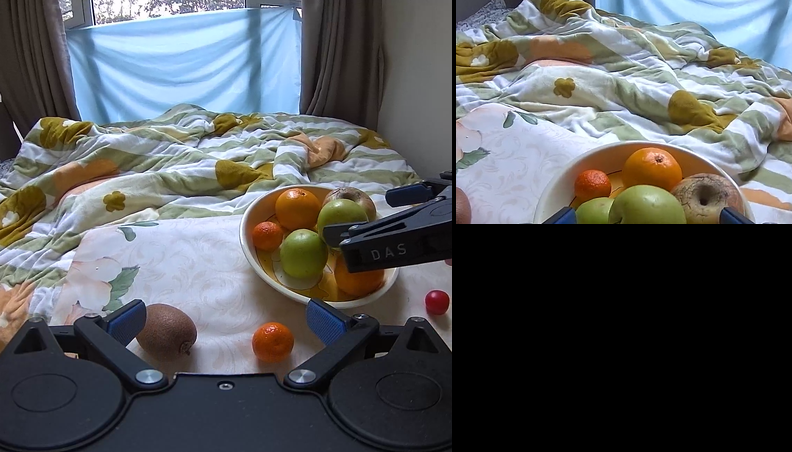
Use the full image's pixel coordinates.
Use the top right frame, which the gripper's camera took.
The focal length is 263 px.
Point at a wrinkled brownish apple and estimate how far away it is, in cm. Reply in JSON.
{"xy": [703, 202], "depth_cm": 20.6}
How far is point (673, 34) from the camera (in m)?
1.06
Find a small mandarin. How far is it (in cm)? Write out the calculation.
Pixel: (592, 184)
Edges: (574, 189), (609, 180)
Apparent span = √((609 - 574)² + (189 - 180)²) = 36 px
Physical span ≈ 3.5 cm
Distance = focal length × physical span / apparent span = 263 × 3.5 / 36 = 25.6 cm
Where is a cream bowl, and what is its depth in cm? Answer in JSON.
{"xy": [551, 199], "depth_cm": 22.7}
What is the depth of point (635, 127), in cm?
64.6
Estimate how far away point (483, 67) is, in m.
0.78
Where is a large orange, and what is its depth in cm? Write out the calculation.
Pixel: (652, 164)
Edges: (623, 166), (681, 171)
Apparent span = √((681 - 623)² + (171 - 166)²) = 58 px
Physical span ≈ 5.6 cm
Distance = focal length × physical span / apparent span = 263 × 5.6 / 58 = 25.4 cm
